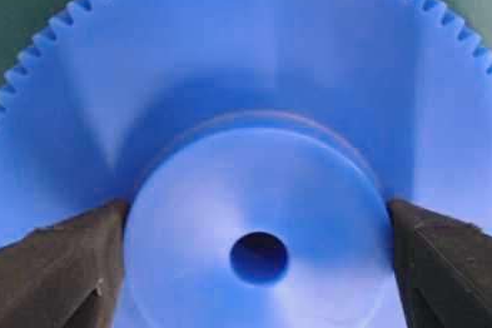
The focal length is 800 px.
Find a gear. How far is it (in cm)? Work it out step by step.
Location: (257, 94)
Endpoints: (122, 294), (483, 49)
Apparent size = √((483 − 122)² + (294 − 49)²) = 436 px
Physical size ≈ 8.9 cm
Depth = focal length × physical size / apparent size = 800 × 8.9 / 436 = 16.3 cm
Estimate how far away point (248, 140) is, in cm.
15.1
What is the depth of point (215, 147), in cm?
15.1
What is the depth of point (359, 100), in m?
0.158
